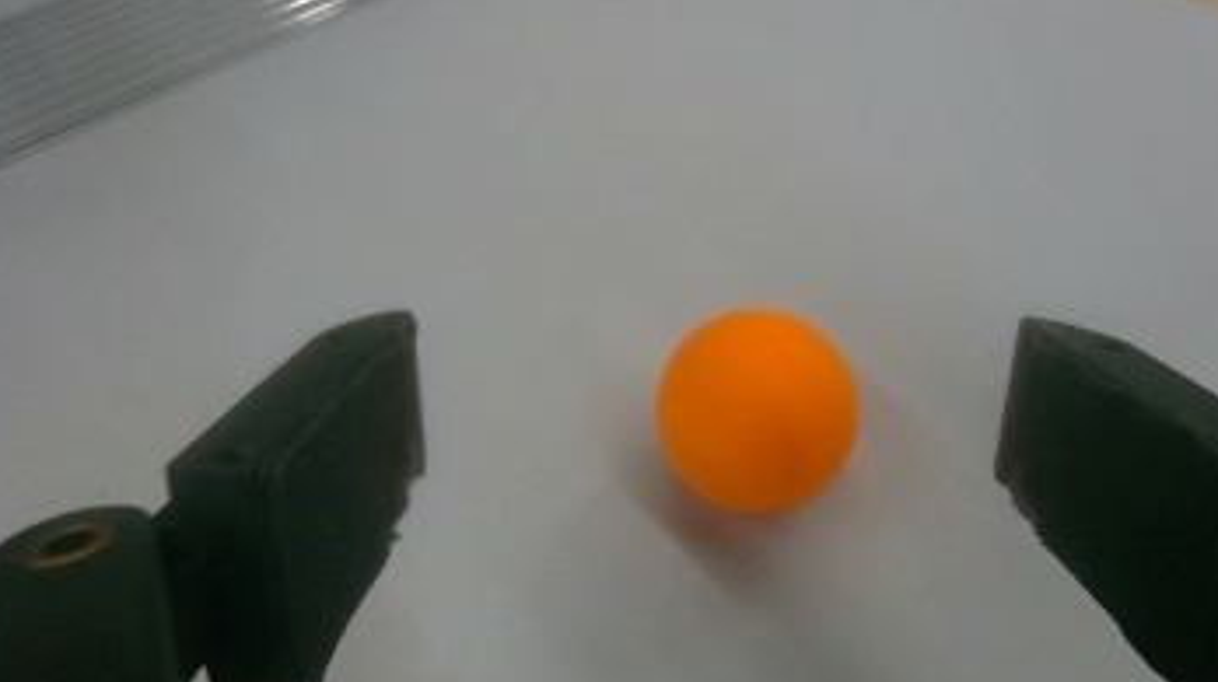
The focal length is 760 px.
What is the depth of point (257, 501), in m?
0.062
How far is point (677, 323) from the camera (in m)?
0.196
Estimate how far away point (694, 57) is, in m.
0.267
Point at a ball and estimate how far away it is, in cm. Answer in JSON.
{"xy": [757, 407], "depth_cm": 14.0}
